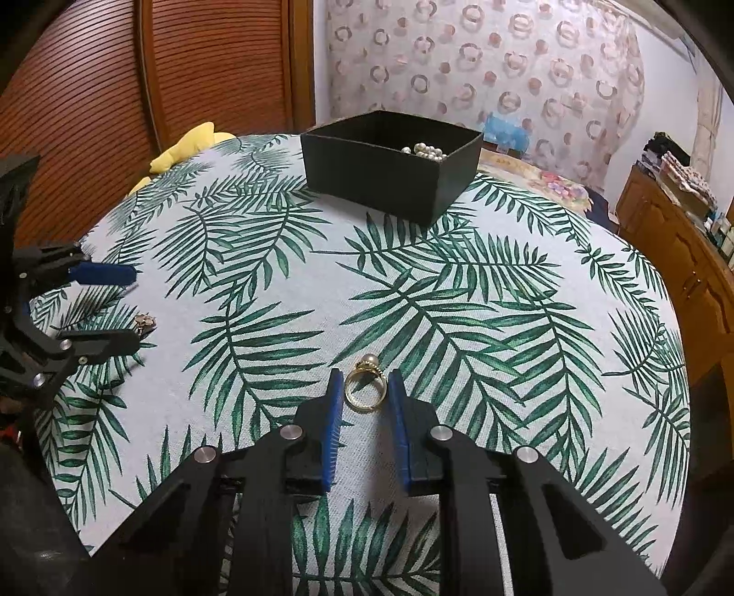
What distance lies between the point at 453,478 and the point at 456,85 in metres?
2.164

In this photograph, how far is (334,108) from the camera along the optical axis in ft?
6.290

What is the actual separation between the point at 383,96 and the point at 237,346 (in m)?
2.251

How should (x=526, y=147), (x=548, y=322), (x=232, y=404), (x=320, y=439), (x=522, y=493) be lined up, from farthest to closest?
(x=526, y=147)
(x=548, y=322)
(x=232, y=404)
(x=320, y=439)
(x=522, y=493)

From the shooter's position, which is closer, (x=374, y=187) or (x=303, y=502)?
(x=303, y=502)

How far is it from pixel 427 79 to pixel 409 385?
2154 mm

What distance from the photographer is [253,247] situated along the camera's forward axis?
0.645ft

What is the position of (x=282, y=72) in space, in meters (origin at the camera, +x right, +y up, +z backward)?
(-0.393, 1.122, -0.944)

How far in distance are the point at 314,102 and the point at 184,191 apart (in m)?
2.278

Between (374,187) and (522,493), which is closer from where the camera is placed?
(522,493)

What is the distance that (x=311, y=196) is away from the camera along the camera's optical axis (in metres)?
0.240

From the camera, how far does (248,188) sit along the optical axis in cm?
25.9

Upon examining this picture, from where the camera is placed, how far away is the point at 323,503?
0.317ft

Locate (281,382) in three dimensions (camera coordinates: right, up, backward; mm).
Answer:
(-41, -36, -132)

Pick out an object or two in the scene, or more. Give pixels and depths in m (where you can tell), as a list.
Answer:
- wooden shutter door (115,92)
- pearl (365,384): 0.132 m
- round table (505,298): 0.165 m

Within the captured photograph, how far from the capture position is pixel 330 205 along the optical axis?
0.755ft

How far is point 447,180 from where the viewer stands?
0.623 feet

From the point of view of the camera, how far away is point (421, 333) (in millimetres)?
150
